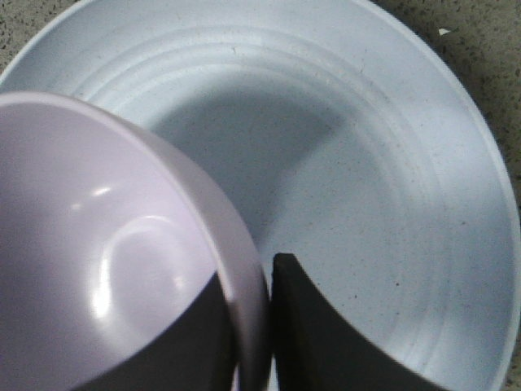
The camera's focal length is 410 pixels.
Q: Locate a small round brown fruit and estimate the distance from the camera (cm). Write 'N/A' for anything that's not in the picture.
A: N/A
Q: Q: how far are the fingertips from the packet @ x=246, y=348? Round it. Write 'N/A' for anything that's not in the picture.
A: N/A
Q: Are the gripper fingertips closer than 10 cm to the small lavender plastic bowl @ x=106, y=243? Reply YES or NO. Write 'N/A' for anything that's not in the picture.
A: YES.
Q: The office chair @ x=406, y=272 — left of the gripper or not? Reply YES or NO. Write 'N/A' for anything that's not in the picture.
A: N/A
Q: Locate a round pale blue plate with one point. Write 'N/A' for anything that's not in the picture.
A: x=391, y=163
